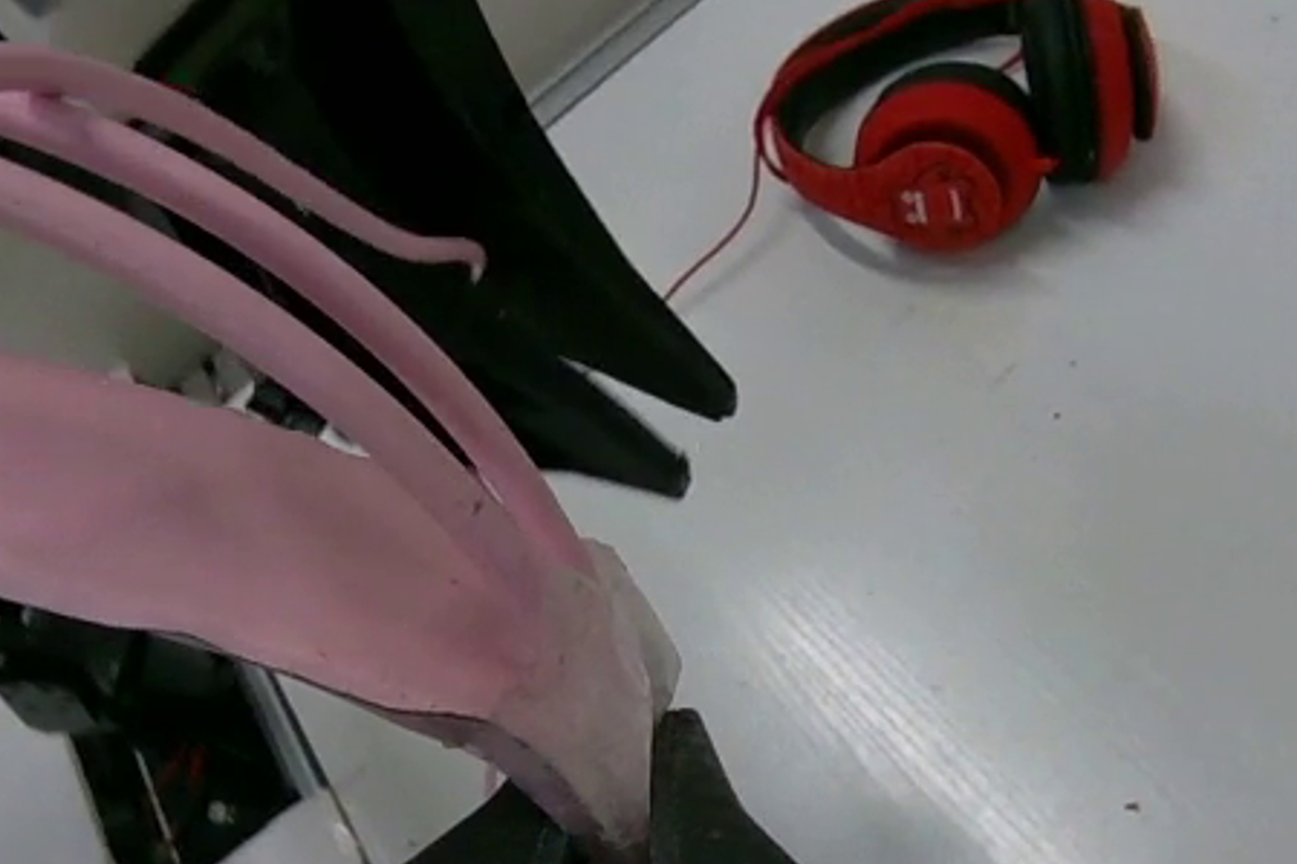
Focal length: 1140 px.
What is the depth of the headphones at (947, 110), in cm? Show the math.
Actual size ≈ 16.9 cm
Edge pixels: (799, 189), (1139, 10)
Size in pixels = sqrt((1139 - 799)^2 + (189 - 10)^2) = 384 px
Depth = focal length * actual size / size in pixels = 1140 * 16.9 / 384 = 50.2 cm
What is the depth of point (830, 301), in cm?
58.9
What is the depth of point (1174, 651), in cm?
44.7
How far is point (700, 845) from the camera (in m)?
0.094
